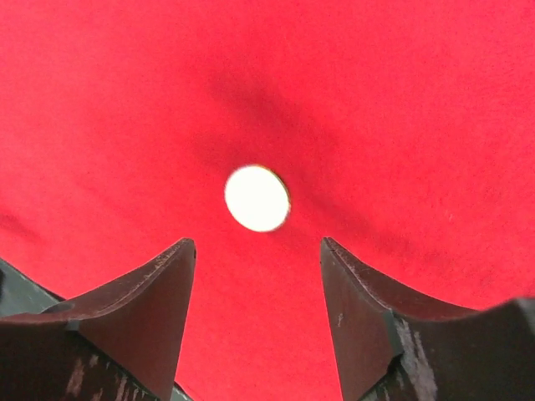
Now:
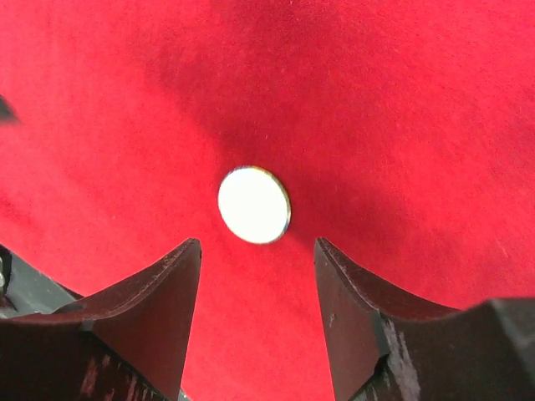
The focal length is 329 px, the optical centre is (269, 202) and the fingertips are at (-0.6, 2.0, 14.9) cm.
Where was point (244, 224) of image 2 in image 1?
[249, 214]
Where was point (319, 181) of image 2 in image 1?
[313, 174]
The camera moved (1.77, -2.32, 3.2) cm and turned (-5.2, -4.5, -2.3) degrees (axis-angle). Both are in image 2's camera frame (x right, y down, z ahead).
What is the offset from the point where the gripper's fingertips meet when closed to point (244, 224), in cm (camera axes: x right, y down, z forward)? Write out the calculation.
Match in image 1: (249, 214)
Lens distortion: small
Without the rotation = (249, 214) rotated by (5.2, 4.5, 2.3) degrees = (275, 184)
Shift in y = 184 - 224 = -40 px
Pixels from centre = 184 - 202 = -18 px
Depth = (focal length * move down - pixels from centre * move ahead) / shift = (329 * (-2.32) - (-18) * 3.2) / (-40) = (-763.28 - (-57.6)) / (-40) = -705.68 / (-40) = 17.6 cm
Right of the camera = (x - centre x) * depth / focal length = (244 - 269) * 17.6 / 329 = -1.3 cm
Down from the camera = (y - centre y) * depth / focal length = (224 - 202) * 17.6 / 329 = 1.2 cm
From the fingertips = (right, down, depth) - fingertips = (-1.3, 1.2, 17.6) - (-0.6, 2.0, 14.9) = (-0.7, -0.8, 2.7) cm
Between the fingers? no
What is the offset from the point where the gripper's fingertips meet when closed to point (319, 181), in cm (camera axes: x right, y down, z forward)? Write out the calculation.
Match in image 1: (313, 174)
Lens distortion: small
Without the rotation = (313, 174) rotated by (5.2, 4.5, 2.3) degrees = (342, 145)
Shift in y = 145 - 181 = -36 px
Pixels from centre = 145 - 202 = -57 px
Depth = (focal length * move down - pixels from centre * move ahead) / shift = (329 * (-2.32) - (-57) * 3.2) / (-36) = (-763.28 - (-182.4)) / (-36) = -580.88 / (-36) = 16.1 cm
Right of the camera = (x - centre x) * depth / focal length = (319 - 269) * 16.1 / 329 = 2.4 cm
Down from the camera = (y - centre y) * depth / focal length = (181 - 202) * 16.1 / 329 = -1.0 cm
From the fingertips = (right, down, depth) - fingertips = (2.4, -1.0, 16.1) - (-0.6, 2.0, 14.9) = (3.0, -3.0, 1.2) cm
Between the fingers? no
